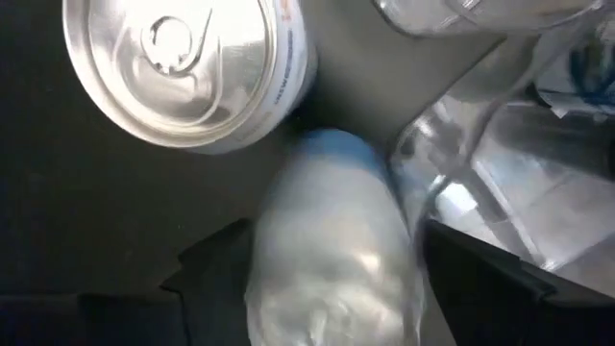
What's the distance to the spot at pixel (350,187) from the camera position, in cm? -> I'd say 9.6 cm.
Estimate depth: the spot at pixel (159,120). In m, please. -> Approximately 0.079 m.
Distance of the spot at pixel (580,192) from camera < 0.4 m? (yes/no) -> yes
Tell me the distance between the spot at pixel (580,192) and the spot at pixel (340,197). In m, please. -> About 0.199 m apart.
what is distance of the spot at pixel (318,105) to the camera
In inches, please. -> 7.8 in or so.
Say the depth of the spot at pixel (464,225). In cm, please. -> 21.3 cm from the camera.
